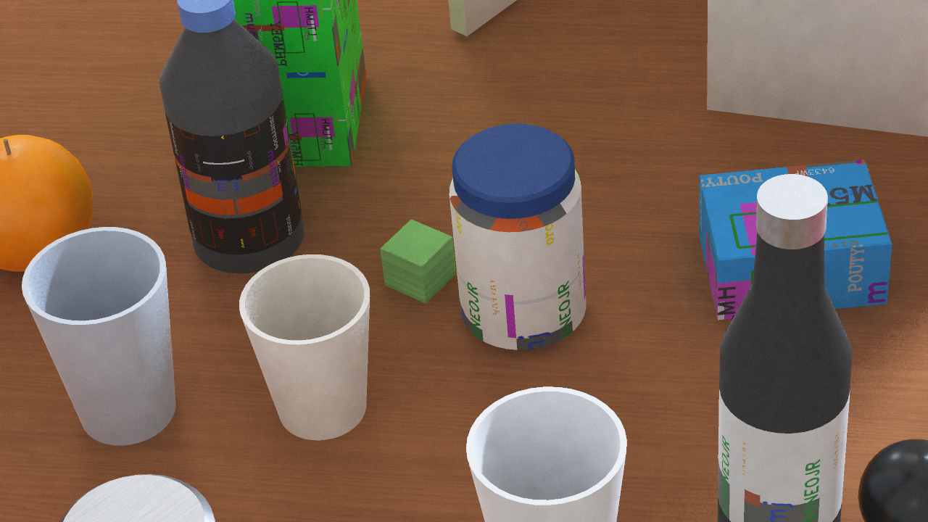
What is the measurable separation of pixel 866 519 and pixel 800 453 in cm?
8.7

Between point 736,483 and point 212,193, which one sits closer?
point 736,483

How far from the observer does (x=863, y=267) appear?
1.174 meters

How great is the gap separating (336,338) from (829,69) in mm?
379

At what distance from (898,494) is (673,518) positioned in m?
0.121

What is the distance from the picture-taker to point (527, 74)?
4.508ft

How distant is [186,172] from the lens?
3.978ft

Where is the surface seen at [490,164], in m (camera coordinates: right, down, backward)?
(0.014, -0.051, -1.132)

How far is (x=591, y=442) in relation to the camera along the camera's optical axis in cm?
103.3

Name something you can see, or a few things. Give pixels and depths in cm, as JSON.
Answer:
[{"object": "cup", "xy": [317, 367], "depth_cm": 110.1}]

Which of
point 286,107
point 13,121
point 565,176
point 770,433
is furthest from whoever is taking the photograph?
point 13,121

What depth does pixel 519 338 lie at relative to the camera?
1.174 metres

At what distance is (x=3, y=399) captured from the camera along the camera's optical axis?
1188mm

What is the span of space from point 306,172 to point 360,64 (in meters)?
0.087

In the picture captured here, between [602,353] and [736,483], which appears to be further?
[602,353]

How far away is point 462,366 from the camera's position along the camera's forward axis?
46.53 inches

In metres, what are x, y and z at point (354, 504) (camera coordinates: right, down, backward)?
(-0.057, 0.127, -1.112)

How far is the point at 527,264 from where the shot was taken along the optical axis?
1138 mm
